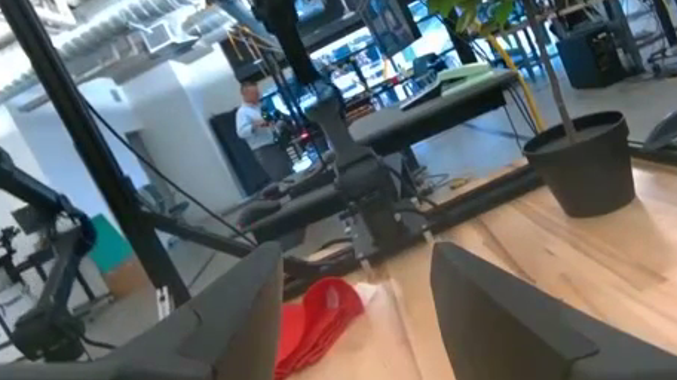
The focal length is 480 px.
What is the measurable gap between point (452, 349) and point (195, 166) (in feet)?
17.316

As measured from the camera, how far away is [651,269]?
1.485 ft

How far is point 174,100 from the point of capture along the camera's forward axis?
5080 millimetres

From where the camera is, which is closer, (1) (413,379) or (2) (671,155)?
(1) (413,379)

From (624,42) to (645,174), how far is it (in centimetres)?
442.1

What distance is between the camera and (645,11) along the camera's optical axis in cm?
410.8

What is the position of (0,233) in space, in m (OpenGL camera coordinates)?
(-3.386, -0.440, -4.658)

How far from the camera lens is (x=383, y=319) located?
58.8 cm

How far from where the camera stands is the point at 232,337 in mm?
64

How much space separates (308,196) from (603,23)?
442.3cm

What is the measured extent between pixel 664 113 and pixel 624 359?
3.932 m

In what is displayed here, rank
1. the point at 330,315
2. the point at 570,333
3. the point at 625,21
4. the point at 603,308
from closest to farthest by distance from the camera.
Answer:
the point at 570,333 → the point at 603,308 → the point at 330,315 → the point at 625,21

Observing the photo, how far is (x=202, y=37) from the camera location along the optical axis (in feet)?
16.738

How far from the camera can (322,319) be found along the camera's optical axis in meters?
0.613

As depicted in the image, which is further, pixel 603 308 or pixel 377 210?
pixel 377 210

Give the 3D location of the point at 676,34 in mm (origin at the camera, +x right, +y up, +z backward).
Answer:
(2744, 1265, -3967)

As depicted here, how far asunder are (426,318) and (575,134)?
305 mm

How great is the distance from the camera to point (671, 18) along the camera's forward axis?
3928 millimetres

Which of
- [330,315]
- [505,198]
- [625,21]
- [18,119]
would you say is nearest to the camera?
[330,315]

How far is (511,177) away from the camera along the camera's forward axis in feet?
2.646

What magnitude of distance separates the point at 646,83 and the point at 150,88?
475.0 centimetres

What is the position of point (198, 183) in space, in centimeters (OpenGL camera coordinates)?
(-151.8, 7.4, -513.7)

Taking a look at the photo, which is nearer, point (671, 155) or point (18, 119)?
point (671, 155)
